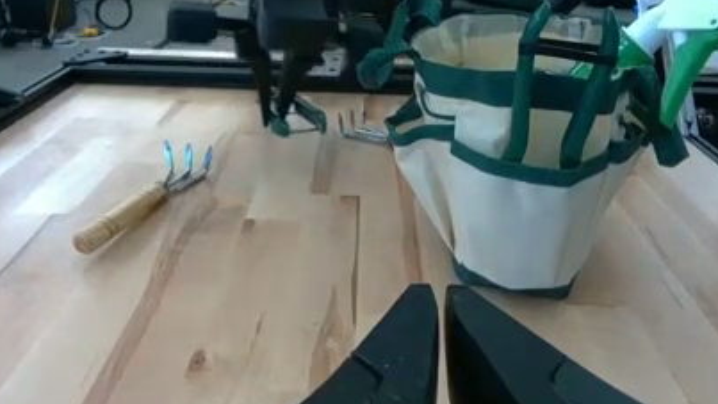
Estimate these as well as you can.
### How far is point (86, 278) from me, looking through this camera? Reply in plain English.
The photo places point (86, 278) at a depth of 308 mm.

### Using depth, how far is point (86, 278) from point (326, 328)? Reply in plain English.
Point (86, 278) and point (326, 328) are 132 mm apart.

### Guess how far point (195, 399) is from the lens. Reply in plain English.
From the viewpoint of this photo, point (195, 399) is 247 mm away.

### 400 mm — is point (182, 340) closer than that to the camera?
yep

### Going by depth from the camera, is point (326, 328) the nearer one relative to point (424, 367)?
nope

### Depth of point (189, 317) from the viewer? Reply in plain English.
In camera coordinates, point (189, 317) has a depth of 286 mm.

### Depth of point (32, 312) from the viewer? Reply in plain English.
The camera sees point (32, 312) at a depth of 289 mm.

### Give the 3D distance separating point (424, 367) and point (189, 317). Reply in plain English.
Between point (424, 367) and point (189, 317), the distance is 236 mm.

